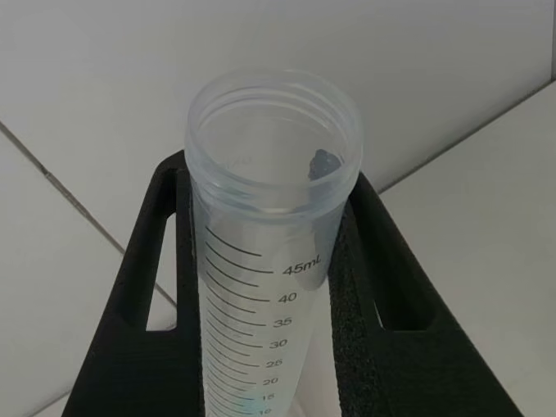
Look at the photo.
distance camera to the spot at (133, 389): 7 cm
more distant: the spot at (376, 136) or the spot at (229, 231): the spot at (376, 136)
the spot at (229, 231) to the spot at (175, 25) straight line: 24 cm
distance camera to the spot at (483, 138): 50 cm
